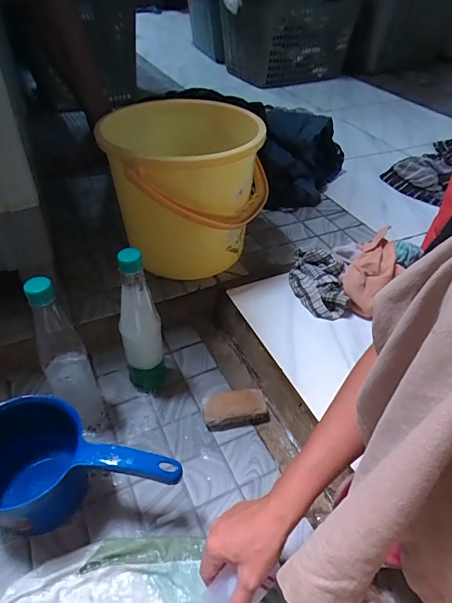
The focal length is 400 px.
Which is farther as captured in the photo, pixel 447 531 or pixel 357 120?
pixel 357 120

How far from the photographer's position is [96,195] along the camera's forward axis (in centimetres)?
109.1

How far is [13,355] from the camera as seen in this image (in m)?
0.664

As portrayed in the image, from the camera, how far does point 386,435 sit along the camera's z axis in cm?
24.7

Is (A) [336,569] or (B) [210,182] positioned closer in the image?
(A) [336,569]

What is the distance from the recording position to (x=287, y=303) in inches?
28.48

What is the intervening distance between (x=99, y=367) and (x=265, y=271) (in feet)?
1.160

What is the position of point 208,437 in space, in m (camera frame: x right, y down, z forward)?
(-0.027, 0.206, 0.611)

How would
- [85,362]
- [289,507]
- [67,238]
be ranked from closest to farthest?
[289,507] < [85,362] < [67,238]

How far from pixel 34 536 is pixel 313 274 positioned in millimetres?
569

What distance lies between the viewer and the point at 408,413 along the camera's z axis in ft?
0.739

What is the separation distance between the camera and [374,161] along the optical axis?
3.840 feet

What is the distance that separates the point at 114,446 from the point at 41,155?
868mm

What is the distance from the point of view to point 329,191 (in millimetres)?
1017

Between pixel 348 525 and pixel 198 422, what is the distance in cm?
43.4

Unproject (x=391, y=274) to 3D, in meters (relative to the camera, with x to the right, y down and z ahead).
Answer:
(0.280, -0.046, 0.682)

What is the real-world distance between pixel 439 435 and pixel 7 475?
55.3 cm

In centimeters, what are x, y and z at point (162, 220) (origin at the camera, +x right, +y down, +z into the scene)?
(-10.6, -13.6, 68.2)

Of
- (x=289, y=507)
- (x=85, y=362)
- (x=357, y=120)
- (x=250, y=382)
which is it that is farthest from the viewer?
(x=357, y=120)

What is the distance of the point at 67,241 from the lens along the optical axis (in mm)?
799

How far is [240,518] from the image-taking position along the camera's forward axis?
1.330 feet

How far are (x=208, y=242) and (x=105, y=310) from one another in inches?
8.55

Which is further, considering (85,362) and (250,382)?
(250,382)
